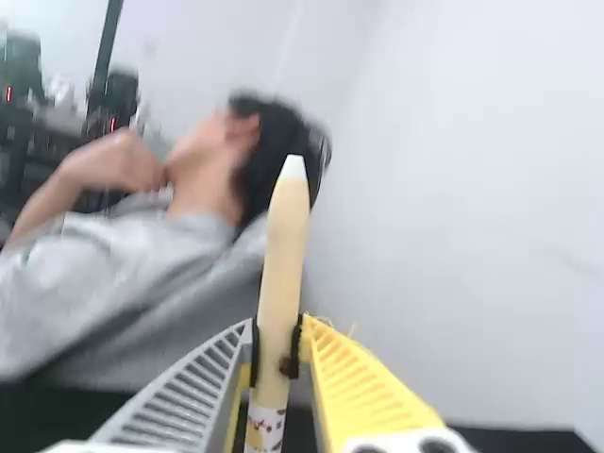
**which of the spot at pixel x=177, y=113 and the pale yellow pen @ x=284, y=284 does the camera see from farther away**
The spot at pixel x=177, y=113, it's more distant.

**By what amount is the spot at pixel x=394, y=174 deeper than the spot at pixel x=292, y=370? I need it in centimeters.**
by 104.4 cm

**please estimate depth for the spot at pixel x=211, y=258
I need it in centimeters.**
Estimated at 49.6 cm.

**Which of these two is further from the camera: the spot at pixel x=350, y=35, the spot at pixel x=287, y=320?**
The spot at pixel x=350, y=35 is deeper.

